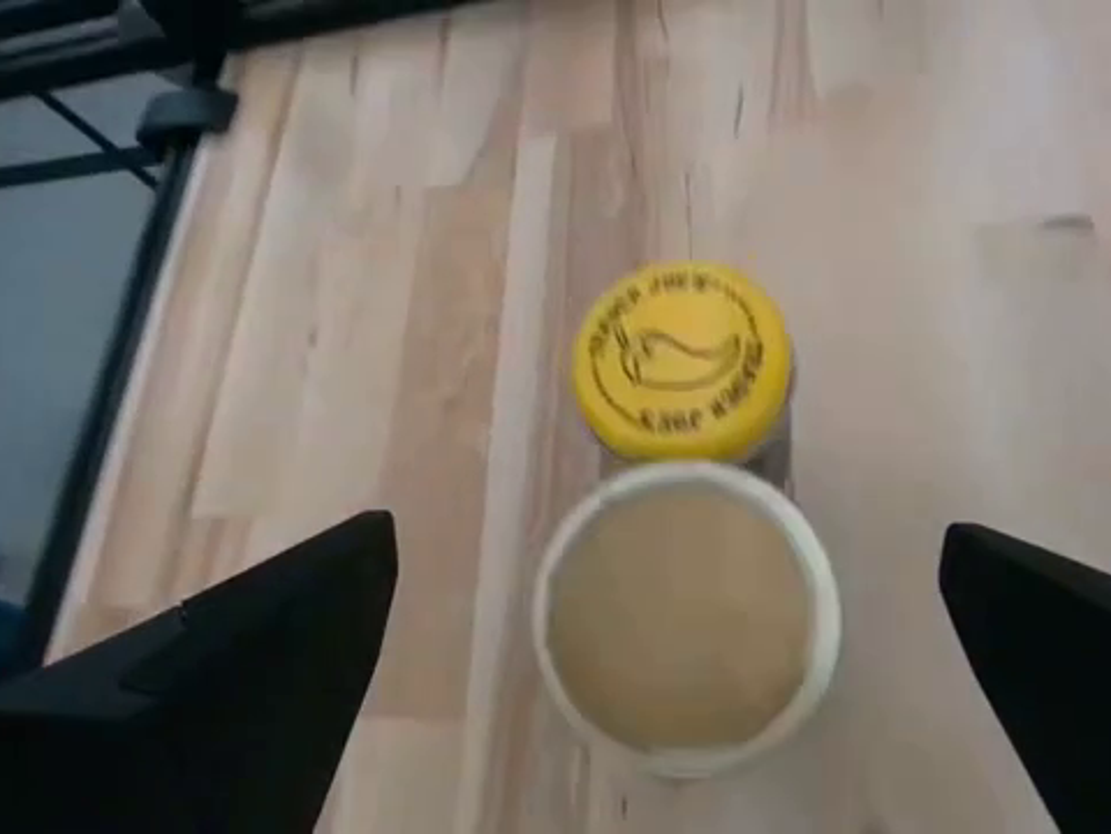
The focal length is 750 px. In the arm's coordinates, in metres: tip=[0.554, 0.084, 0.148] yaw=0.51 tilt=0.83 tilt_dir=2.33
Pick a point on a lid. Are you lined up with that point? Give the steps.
Lid: at (683, 360)
Spot straight below the gripper: (708, 604)
Offset right in the image ≈ -0.001 m
Offset up in the image ≈ 0.051 m
Image right, in the arm's axes = (cos(yaw), sin(yaw)) = (cos(0.51), sin(0.51)) = (0.873, 0.488)
Image up, in the arm's axes = (-sin(yaw), cos(yaw)) = (-0.488, 0.873)
Move = offset right · image right + offset up · image up = -0.001 · (0.873, 0.488) + 0.051 · (-0.488, 0.873) = (-0.026, 0.044) m
New position = tip + move = (0.554, 0.084) + (-0.026, 0.044) = (0.528, 0.128) m
Length of the move = √((-0.026)² + 0.044²) = 0.051 m
Lined up (within 0.02 m)? 0.051 ≥ 0.02, so no
